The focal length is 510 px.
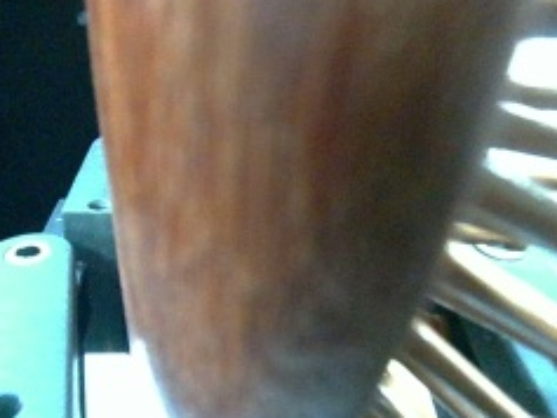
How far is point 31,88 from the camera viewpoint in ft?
3.676

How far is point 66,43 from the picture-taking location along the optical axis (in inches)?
45.12

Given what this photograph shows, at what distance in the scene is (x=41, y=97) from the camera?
3.756 ft

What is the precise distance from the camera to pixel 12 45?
1.059 metres

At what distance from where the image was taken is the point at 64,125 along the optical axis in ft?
3.965

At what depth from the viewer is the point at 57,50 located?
44.72 inches

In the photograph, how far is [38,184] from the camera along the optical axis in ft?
3.979
